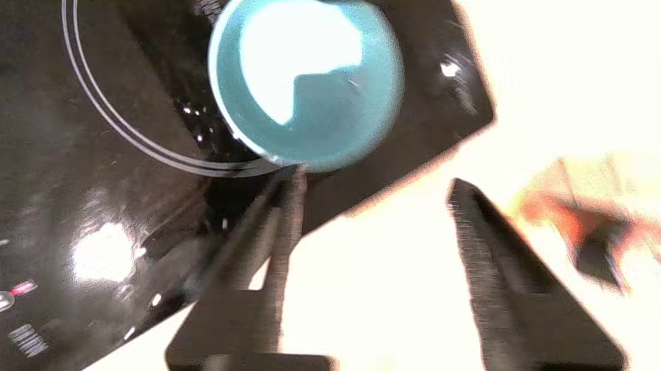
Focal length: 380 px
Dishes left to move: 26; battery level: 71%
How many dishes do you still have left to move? 26 dishes
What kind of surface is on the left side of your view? A glossy black cooktop
Estimate the distance from the camera to the spot at pixel (59, 186). 0.275 m
Find the distance between the black cooktop seen at (83, 216) and the camera. 0.281 m
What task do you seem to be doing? Possibly reaching for or moving a dish
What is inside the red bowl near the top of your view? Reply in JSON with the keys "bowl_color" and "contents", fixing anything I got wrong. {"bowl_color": "teal, not red", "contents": "nothing clearly visible"}
how far the black cooktop seen at (83, 216) from the spot at pixel (13, 70) 0.106 m
